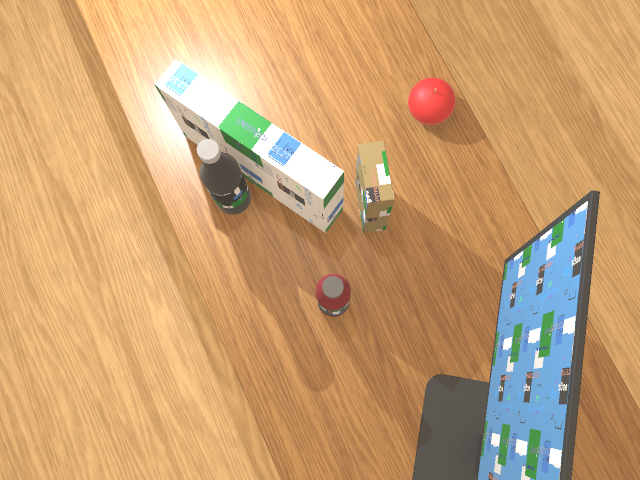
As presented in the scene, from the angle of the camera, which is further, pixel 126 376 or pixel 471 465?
pixel 126 376

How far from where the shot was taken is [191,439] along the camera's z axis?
1727 millimetres

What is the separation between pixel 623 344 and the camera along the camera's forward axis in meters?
1.752

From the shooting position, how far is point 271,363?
1073mm

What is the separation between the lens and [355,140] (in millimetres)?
1154

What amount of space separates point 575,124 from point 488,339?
105.3cm

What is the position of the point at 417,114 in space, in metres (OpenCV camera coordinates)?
(0.162, -0.208, 1.113)

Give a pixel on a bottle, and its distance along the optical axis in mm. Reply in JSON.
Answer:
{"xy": [223, 178], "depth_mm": 976}

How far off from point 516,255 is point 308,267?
1.103ft

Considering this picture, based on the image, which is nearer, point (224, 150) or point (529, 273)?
point (529, 273)

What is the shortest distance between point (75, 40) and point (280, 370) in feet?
4.556

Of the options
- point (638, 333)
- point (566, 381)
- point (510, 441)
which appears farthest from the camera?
point (638, 333)

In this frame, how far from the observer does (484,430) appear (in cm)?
95.8

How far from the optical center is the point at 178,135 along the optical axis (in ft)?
3.821

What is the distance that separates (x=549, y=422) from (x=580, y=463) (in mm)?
419

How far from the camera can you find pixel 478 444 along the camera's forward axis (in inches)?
40.42

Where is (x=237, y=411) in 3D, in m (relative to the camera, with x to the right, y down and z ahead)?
(-0.214, 0.445, 1.740)

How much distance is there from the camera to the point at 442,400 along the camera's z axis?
1044 mm
